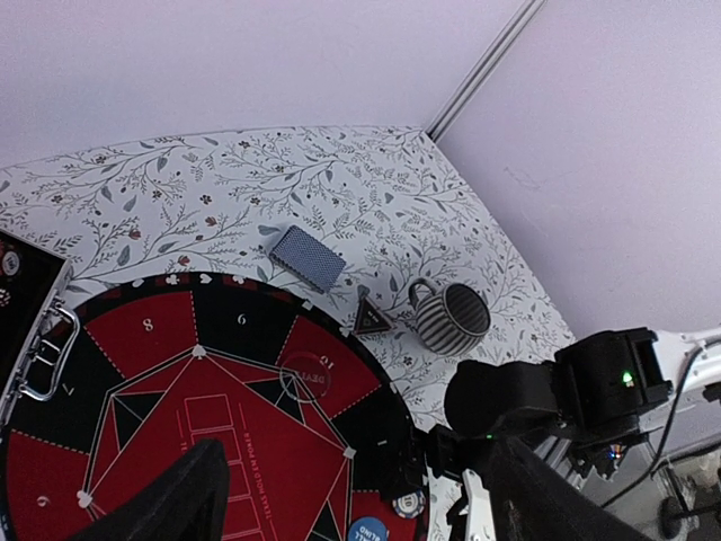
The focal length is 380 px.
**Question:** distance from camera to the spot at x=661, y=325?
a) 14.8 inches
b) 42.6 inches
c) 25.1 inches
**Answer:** c)

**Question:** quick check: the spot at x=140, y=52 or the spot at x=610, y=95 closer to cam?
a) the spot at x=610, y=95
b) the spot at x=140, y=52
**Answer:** b)

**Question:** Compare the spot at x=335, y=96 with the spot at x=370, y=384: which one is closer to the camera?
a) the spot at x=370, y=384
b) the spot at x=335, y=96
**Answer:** a)

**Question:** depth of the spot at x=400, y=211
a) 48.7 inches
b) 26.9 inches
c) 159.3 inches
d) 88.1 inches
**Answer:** b)

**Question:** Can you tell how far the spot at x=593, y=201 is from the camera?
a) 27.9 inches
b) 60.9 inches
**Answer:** a)

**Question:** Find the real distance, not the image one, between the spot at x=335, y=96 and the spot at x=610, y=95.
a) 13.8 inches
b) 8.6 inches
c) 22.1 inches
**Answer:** c)

